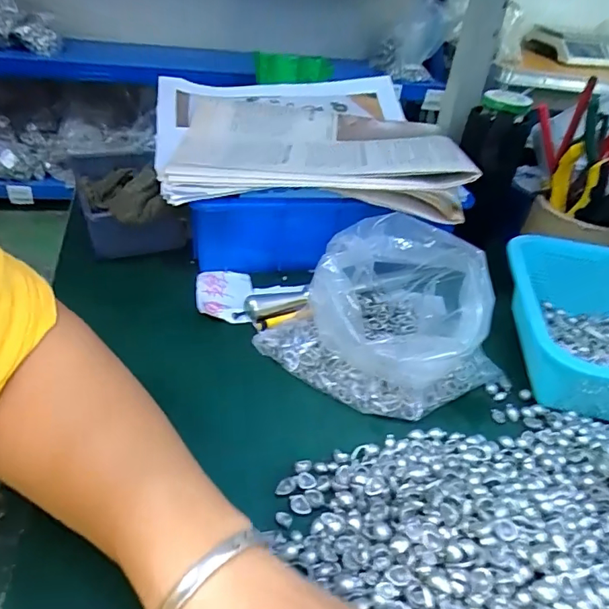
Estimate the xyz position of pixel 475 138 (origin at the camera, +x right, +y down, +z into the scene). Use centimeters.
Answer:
(17.8, -17.2, 50.9)

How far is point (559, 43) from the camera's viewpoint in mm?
1748

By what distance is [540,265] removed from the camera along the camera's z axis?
46.9 centimetres

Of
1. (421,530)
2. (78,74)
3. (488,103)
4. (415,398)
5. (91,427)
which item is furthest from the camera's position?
(78,74)

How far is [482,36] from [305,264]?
287 mm

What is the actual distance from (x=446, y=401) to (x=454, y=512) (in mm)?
120

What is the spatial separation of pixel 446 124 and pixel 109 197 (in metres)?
0.373

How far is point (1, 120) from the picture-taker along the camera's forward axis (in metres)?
2.188

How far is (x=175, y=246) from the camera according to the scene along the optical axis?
0.502 meters

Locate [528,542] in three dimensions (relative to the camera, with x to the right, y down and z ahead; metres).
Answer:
(0.120, 0.127, 0.262)

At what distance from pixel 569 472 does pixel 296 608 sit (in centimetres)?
23.8

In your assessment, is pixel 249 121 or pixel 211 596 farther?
pixel 249 121

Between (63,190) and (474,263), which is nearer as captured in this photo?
(474,263)

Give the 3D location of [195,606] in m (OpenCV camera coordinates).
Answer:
(-0.040, 0.111, 0.180)

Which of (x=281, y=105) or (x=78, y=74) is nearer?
(x=281, y=105)

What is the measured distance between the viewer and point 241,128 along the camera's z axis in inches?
21.40

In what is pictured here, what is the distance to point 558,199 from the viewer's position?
0.473m

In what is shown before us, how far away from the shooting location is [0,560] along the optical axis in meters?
0.261

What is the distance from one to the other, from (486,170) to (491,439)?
0.293 metres

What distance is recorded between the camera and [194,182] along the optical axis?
43.4 centimetres

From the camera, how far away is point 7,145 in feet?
7.142

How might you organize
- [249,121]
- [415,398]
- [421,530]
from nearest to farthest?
[421,530] < [415,398] < [249,121]

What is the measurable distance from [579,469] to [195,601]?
275 mm
